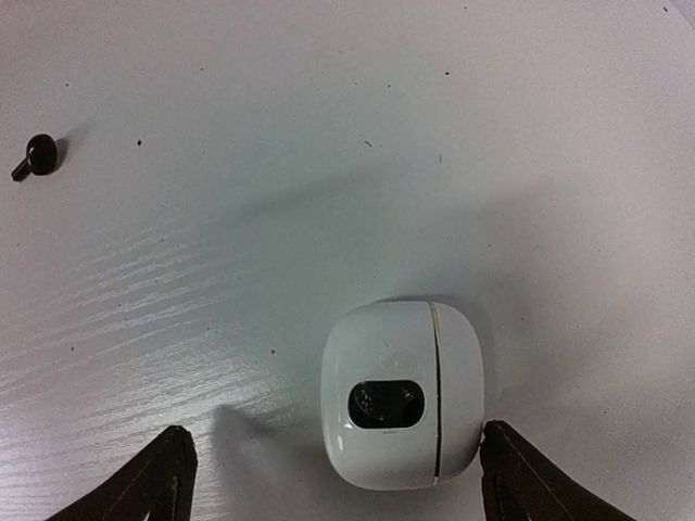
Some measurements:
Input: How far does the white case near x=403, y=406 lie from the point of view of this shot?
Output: From the viewpoint of this photo, the white case near x=403, y=406 is 8.8 centimetres away.
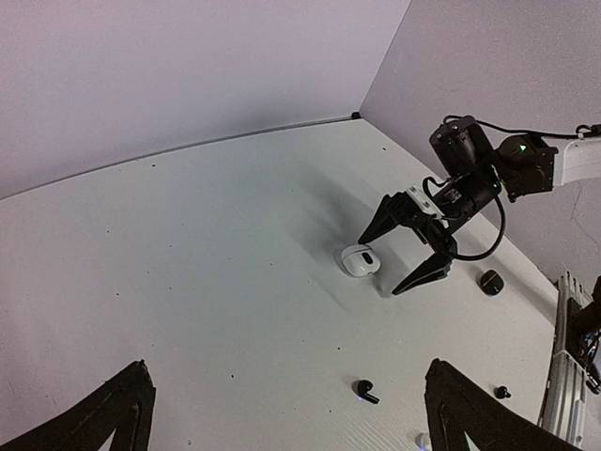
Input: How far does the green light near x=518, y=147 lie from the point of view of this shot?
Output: From the viewpoint of this photo, the green light near x=518, y=147 is 32.8 centimetres away.
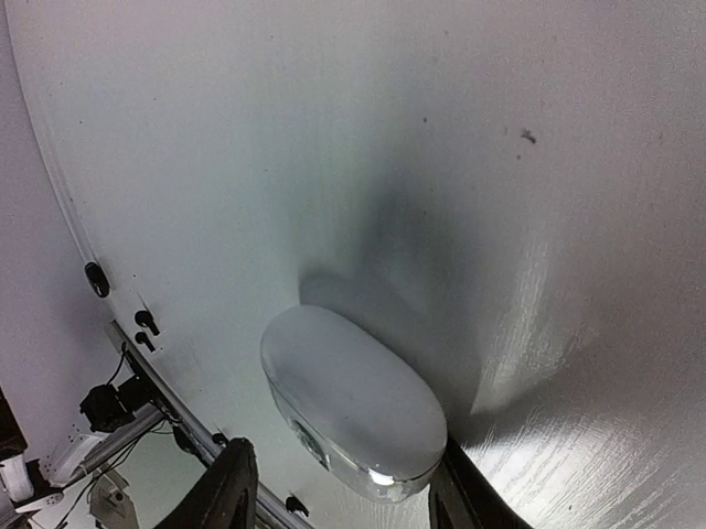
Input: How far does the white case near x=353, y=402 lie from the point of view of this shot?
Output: From the viewpoint of this photo, the white case near x=353, y=402 is 7.5 centimetres away.
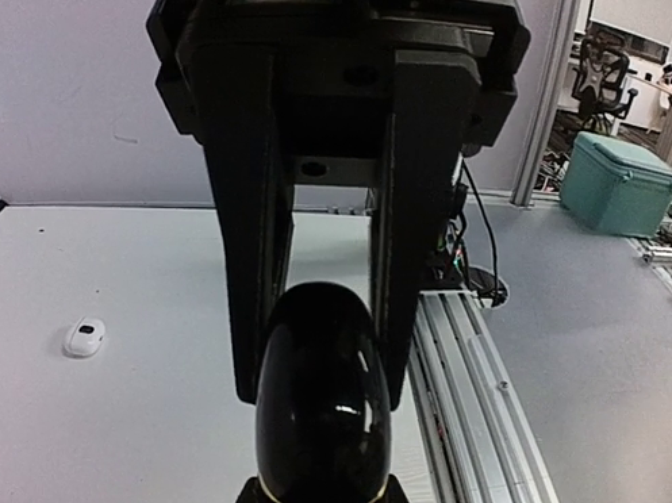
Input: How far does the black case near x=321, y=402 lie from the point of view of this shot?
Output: From the viewpoint of this photo, the black case near x=321, y=402 is 7.4 centimetres away.
